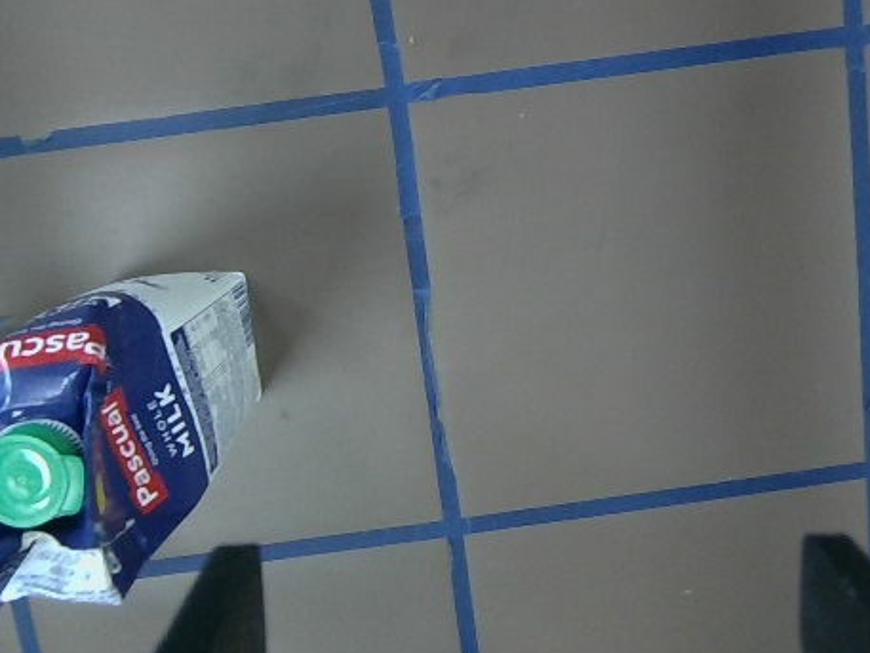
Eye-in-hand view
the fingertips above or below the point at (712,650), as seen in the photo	above
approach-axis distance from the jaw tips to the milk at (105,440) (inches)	5.3
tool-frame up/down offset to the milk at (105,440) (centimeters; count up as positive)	-2.5
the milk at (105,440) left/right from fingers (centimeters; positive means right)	-13.1
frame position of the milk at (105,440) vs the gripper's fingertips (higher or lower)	higher
